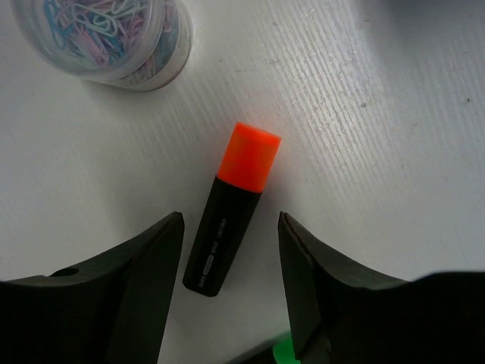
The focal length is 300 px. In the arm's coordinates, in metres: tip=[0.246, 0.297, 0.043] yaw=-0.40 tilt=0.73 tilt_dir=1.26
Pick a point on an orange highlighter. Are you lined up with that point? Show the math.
Orange highlighter: pixel (239, 182)
Going straight down, the gripper lands at: (233, 211)
Gap right in the picture ≈ 0.004 m
Gap up in the picture ≈ 0.017 m
Picture right, in the arm's axes = (cos(yaw), sin(yaw)) = (cos(-0.40), sin(-0.40)) = (0.921, -0.389)
Picture up, in the arm's axes = (-sin(yaw), cos(yaw)) = (0.389, 0.921)
Move = gap right × picture right + gap up × picture up = 0.004 × (0.921, -0.389) + 0.017 × (0.389, 0.921) = (0.010, 0.014) m
Goal = tip + move = (0.246, 0.297) + (0.010, 0.014) = (0.256, 0.311) m
Length of the move = √(0.010² + 0.014²) = 0.017 m
Lined up (within 0.02 m)? 0.017 < 0.02, so yes
